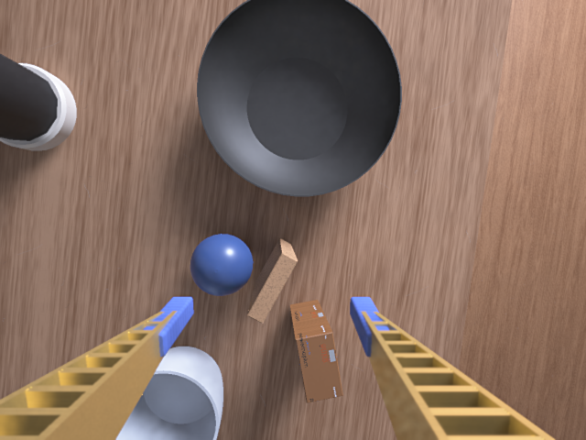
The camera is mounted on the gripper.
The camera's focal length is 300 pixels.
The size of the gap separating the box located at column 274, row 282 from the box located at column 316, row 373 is 0.036 m.
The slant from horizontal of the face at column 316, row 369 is 0°.
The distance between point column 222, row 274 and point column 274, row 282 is 0.071 m.
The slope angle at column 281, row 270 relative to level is 0°.
